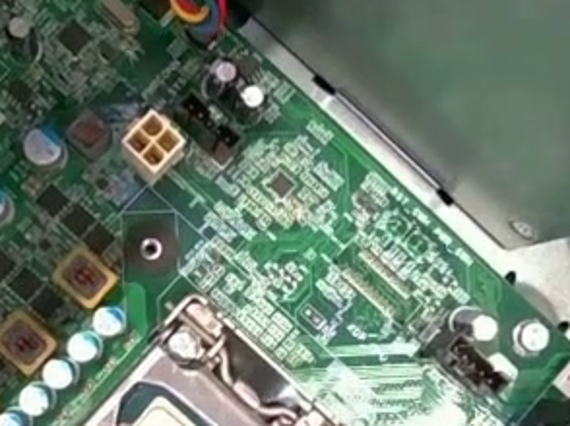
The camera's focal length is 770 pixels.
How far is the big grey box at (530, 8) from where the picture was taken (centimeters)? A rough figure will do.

roughly 13 centimeters

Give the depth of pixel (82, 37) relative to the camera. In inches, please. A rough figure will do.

roughly 7 inches

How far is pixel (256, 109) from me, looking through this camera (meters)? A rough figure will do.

roughly 0.17 meters

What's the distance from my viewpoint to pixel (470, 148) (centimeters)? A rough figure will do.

roughly 17 centimeters

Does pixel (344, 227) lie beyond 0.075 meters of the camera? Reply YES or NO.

YES

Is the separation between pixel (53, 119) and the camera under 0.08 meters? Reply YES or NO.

NO

